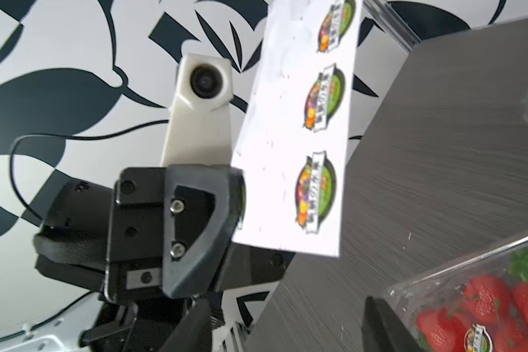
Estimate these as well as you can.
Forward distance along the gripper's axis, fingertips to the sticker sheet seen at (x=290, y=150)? Approx. 3.4 centimeters.
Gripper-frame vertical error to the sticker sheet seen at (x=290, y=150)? Up 3.2 centimeters.
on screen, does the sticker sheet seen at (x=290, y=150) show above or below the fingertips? Above.
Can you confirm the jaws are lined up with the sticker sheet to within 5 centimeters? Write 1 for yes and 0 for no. 1
